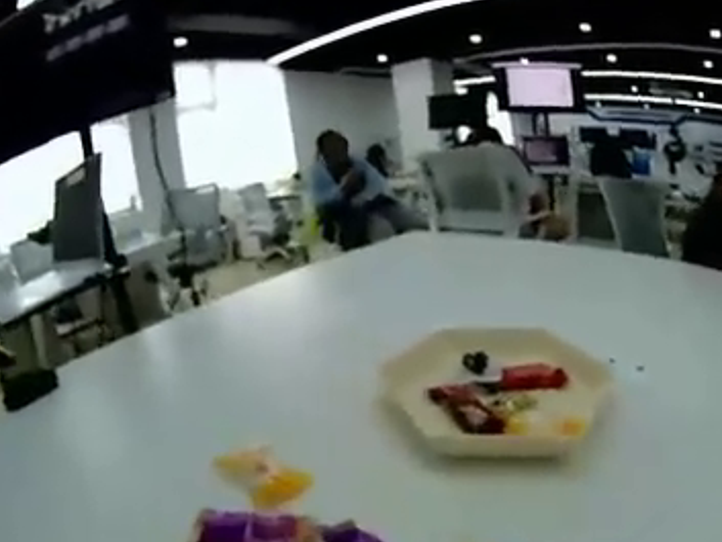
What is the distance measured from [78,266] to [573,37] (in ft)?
19.605

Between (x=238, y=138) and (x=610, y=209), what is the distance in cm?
503.0

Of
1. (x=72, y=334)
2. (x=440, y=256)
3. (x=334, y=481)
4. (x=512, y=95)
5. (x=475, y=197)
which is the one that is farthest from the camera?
(x=72, y=334)

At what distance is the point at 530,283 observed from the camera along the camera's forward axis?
0.702 metres

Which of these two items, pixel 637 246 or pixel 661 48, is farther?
pixel 661 48

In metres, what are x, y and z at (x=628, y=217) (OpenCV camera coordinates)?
(0.740, -0.180, 1.045)

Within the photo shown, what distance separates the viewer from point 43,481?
301 millimetres

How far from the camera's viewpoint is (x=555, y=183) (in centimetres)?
260.8

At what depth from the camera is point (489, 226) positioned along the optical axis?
1927 millimetres

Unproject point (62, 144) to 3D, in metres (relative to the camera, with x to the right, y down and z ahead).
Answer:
(-2.988, -1.440, 3.526)

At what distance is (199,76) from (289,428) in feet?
18.041

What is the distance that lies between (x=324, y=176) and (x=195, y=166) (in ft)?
9.114

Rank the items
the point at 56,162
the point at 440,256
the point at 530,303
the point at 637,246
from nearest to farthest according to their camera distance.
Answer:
the point at 530,303, the point at 440,256, the point at 637,246, the point at 56,162

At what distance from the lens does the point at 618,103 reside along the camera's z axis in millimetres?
5461

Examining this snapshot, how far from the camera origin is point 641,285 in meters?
0.647

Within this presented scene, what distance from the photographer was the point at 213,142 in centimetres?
501.7

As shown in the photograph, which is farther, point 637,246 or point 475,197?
point 475,197

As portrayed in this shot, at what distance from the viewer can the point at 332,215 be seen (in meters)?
2.814

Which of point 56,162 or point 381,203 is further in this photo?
point 56,162

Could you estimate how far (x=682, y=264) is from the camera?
75.9 centimetres

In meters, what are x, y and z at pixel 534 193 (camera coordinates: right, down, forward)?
(0.810, -0.391, 1.918)

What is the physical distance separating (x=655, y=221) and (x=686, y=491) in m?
1.272

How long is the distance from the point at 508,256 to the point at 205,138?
4.893 metres
